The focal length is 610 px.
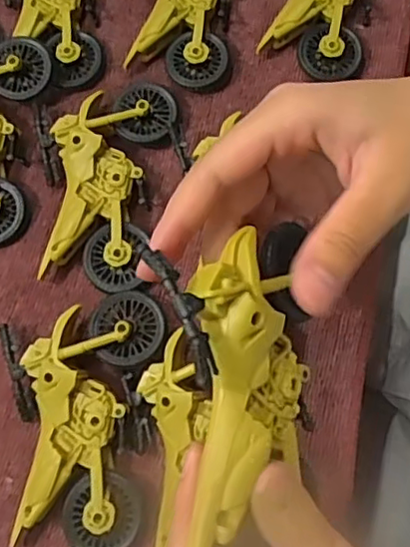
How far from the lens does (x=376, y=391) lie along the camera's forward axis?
1.338ft

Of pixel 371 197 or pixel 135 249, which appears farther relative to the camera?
pixel 135 249

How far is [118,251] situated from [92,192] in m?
0.036

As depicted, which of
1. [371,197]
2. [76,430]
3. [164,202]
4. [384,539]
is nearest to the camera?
[371,197]

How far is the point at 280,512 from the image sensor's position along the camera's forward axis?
19.3cm

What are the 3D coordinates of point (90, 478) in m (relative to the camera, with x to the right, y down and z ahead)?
(-0.052, 0.093, 0.303)

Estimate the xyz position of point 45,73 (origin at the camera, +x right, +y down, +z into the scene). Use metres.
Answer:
(-0.091, -0.114, 0.347)

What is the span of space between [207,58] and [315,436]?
212 millimetres

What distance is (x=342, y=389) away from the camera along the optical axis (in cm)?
31.2

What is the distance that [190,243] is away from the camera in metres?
0.213

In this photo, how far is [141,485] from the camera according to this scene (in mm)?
307

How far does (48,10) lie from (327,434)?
0.283 meters

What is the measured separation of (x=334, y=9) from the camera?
0.338 meters

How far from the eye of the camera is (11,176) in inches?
13.78

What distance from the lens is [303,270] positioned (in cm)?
19.5

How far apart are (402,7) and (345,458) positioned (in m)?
0.260

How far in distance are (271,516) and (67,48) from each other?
273 mm

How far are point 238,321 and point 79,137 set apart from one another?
6.82 inches

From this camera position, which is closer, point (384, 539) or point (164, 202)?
point (164, 202)

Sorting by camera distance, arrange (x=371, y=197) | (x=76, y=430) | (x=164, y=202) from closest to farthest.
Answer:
(x=371, y=197)
(x=76, y=430)
(x=164, y=202)

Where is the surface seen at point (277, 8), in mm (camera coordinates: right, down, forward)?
(44, -162, 359)

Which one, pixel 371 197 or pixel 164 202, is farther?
pixel 164 202

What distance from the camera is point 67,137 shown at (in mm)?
334
